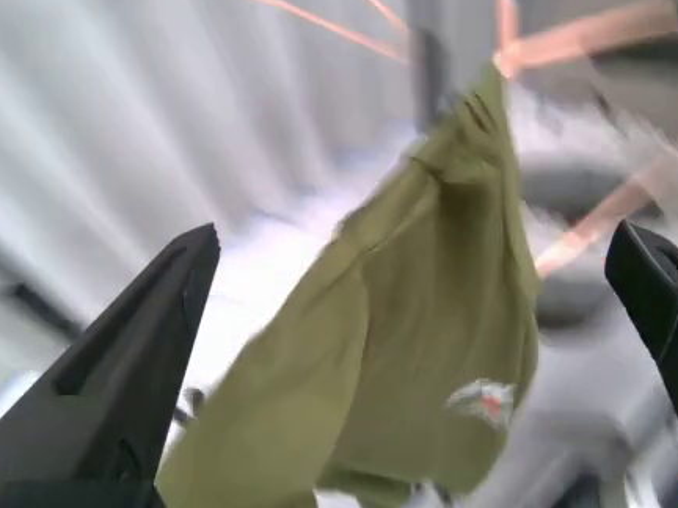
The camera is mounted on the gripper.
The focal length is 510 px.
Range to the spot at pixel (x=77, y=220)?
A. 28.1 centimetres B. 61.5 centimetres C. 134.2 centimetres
C.
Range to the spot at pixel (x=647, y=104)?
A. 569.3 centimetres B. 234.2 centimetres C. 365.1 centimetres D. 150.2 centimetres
D.
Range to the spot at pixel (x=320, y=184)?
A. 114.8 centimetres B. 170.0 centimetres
B.
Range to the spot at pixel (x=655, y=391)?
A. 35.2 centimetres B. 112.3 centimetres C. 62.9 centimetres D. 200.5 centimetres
B.
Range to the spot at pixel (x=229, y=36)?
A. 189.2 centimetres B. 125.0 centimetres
B.
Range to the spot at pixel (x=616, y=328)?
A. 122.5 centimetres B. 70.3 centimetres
A.
